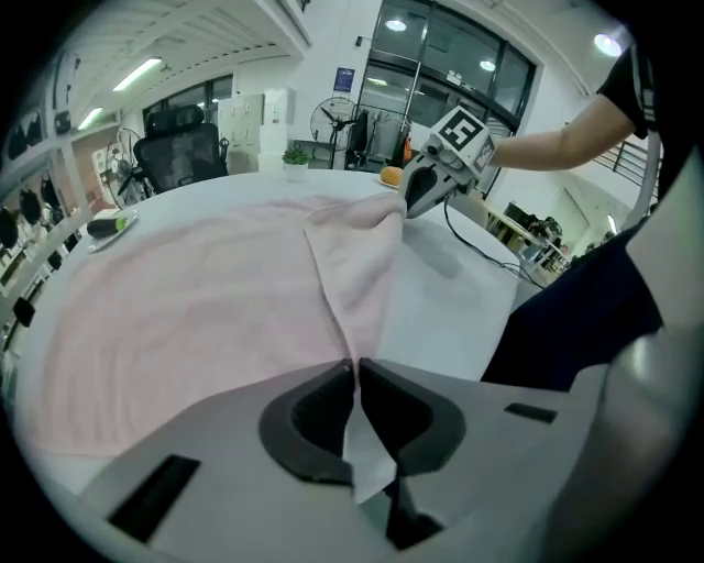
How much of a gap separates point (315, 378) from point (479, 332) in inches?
7.01

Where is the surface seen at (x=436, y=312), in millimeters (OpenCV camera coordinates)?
(89, 35, 164)

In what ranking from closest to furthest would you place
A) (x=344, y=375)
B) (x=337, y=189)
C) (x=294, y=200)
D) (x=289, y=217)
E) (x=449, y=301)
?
(x=344, y=375), (x=449, y=301), (x=289, y=217), (x=294, y=200), (x=337, y=189)

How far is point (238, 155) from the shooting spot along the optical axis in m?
2.15

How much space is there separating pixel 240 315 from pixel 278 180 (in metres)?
0.41

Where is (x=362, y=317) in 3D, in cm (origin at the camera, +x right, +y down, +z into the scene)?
(0.8, 3.3, 14.3)

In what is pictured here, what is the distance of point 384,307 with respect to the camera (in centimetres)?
15.4

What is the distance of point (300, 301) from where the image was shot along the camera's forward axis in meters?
0.14

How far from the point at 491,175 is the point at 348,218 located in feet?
15.64

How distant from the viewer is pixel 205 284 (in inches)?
5.21

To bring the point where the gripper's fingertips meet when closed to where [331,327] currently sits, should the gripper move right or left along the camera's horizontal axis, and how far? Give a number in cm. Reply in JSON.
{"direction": "left", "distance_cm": 2.6}

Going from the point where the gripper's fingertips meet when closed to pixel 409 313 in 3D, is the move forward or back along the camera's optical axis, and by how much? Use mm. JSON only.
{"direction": "forward", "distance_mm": 47}

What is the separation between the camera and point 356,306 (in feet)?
0.48

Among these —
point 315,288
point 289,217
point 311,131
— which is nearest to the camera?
point 315,288

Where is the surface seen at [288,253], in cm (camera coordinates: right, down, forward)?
(-7.5, -3.1, 18.5)

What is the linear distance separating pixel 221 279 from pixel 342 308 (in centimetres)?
12.5

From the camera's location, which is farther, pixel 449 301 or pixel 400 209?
pixel 400 209

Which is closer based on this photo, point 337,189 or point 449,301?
point 449,301

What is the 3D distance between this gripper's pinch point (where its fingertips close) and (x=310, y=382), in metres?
0.05

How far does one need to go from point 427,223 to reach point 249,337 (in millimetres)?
371

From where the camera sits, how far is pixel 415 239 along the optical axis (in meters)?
0.27

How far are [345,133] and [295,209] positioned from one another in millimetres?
2976

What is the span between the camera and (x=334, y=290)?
0.503 ft

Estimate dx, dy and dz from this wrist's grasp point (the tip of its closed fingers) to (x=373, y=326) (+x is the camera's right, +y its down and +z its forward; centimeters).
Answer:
(1.0, -1.3, 3.2)

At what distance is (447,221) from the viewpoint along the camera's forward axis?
369 mm

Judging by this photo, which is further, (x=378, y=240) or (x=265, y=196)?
(x=265, y=196)

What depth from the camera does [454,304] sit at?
179mm
